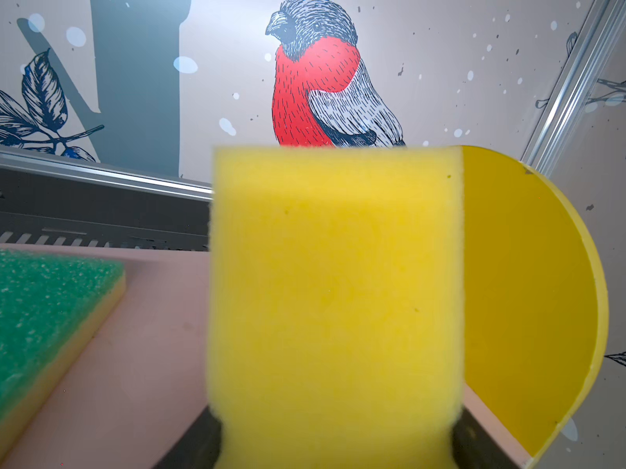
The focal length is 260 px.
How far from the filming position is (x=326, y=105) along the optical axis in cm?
37.5

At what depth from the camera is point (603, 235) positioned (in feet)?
1.176

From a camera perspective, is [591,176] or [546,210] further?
[591,176]

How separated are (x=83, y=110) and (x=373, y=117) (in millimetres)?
366

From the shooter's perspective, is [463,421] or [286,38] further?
[286,38]

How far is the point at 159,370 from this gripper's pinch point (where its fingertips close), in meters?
0.089

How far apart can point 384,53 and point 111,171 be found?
1.220ft

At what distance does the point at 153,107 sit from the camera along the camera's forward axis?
1.104ft

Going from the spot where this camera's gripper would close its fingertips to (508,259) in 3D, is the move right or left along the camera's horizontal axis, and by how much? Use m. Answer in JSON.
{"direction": "right", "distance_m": 0.112}

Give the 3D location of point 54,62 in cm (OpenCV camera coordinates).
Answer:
(-27.7, -17.3, 30.2)

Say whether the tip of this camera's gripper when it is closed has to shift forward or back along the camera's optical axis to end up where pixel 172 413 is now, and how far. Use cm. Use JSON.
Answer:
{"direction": "forward", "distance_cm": 2.3}

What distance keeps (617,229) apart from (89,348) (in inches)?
22.96

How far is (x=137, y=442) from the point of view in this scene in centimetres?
10.6

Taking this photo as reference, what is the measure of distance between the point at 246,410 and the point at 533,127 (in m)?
0.613

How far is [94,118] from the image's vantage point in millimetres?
329

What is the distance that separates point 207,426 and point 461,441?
6.3 cm

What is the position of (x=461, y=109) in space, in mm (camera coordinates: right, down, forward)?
(246, -193, 414)

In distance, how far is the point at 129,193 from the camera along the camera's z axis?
0.306 metres

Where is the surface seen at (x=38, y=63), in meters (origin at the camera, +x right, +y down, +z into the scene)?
(-0.290, -0.171, 0.300)

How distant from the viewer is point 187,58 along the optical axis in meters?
0.324

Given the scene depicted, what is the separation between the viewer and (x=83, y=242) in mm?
310

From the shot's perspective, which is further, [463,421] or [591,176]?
[591,176]

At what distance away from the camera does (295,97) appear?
0.363 meters

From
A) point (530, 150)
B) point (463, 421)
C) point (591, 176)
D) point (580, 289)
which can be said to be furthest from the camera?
point (530, 150)

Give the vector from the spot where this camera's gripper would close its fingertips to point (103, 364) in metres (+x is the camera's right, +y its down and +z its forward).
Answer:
(-0.102, 0.007, 0.036)

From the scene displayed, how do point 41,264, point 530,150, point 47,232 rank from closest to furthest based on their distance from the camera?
point 41,264, point 47,232, point 530,150
